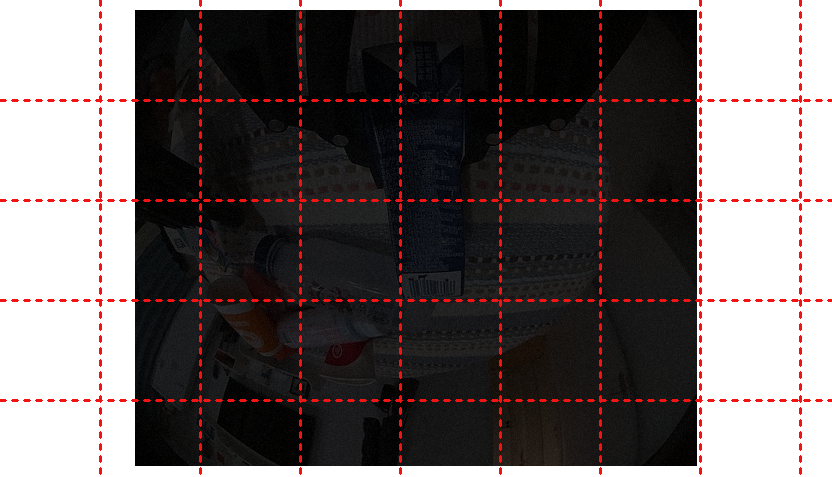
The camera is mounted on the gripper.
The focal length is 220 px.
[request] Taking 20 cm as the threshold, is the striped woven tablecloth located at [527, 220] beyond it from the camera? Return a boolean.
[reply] False
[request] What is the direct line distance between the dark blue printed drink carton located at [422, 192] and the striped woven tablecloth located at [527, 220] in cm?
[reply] About 11.4 cm.
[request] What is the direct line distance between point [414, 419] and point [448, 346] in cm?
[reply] About 150.0 cm.
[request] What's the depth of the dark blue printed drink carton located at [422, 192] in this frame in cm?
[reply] About 9.7 cm.
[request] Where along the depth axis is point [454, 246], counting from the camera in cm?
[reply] About 10.9 cm.
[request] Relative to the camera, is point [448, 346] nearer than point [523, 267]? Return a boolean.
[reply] False
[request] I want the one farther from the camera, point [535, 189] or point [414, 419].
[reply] Point [414, 419].
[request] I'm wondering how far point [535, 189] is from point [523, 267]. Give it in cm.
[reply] About 8.6 cm.
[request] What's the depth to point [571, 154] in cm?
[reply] About 12.8 cm.
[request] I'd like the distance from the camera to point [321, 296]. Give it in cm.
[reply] About 15.8 cm.
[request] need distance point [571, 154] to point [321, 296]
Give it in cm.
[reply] About 22.8 cm.
